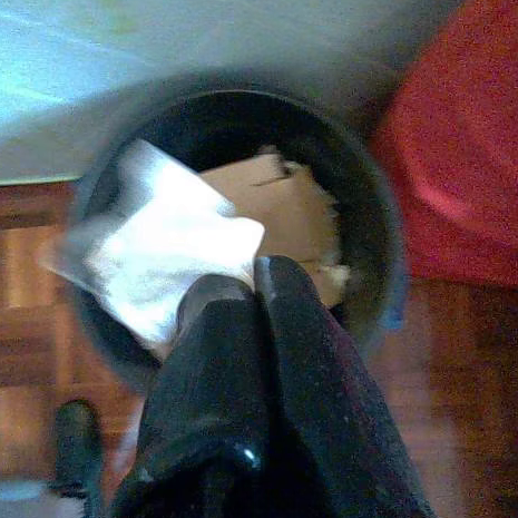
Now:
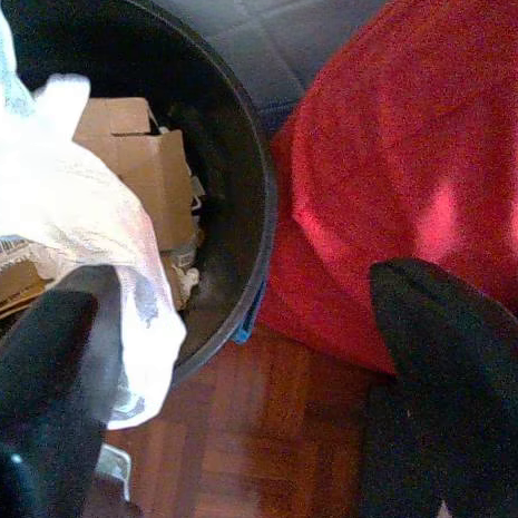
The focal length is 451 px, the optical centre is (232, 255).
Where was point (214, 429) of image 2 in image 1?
[394, 370]
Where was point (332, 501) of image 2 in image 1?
out of view
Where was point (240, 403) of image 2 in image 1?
[412, 345]
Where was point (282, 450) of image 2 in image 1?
[461, 379]
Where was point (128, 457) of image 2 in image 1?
hidden
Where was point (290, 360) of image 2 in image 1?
[449, 299]
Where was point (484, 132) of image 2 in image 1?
out of view
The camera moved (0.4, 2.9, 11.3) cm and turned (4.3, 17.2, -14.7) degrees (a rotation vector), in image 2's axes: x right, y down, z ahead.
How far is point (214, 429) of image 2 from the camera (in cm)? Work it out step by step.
In image 1: (394, 370)
Lens distortion: small
With the camera's turn undone = (394, 370) rotated by (-4.3, -17.2, 14.7) degrees = (218, 420)
Disparity in y = 420 - 429 = -9 px, too small to triangulate
Depth ≈ 59.5 cm
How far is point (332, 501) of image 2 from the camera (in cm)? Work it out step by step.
In image 1: out of view, so can't triangulate
Depth ≈ 61.4 cm
